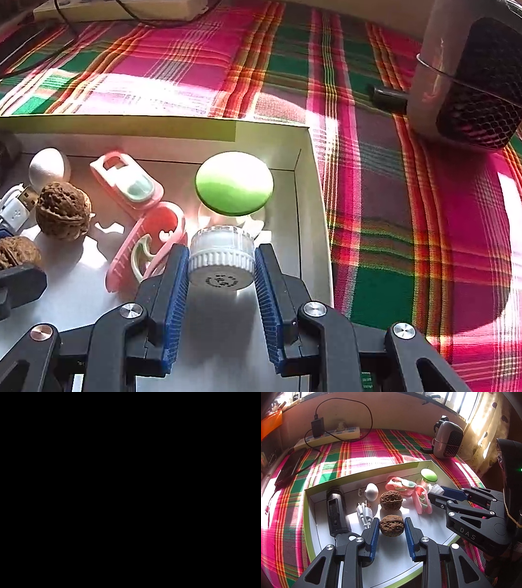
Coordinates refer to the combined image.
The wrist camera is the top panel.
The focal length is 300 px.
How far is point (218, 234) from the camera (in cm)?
11.4
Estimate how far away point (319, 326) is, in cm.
7.2
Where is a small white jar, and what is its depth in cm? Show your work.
Pixel: (221, 258)
Opposite edges: (188, 259), (254, 259)
Span in the image = 254 - 188 = 66 px
Actual span: about 2.5 cm
Depth = focal length * actual span / span in the image = 300 * 2.5 / 66 = 11.4 cm
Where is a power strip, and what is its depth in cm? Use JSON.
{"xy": [124, 0], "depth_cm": 31.1}
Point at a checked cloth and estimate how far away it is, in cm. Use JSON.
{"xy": [415, 193], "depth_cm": 16.6}
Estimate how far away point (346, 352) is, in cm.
6.1
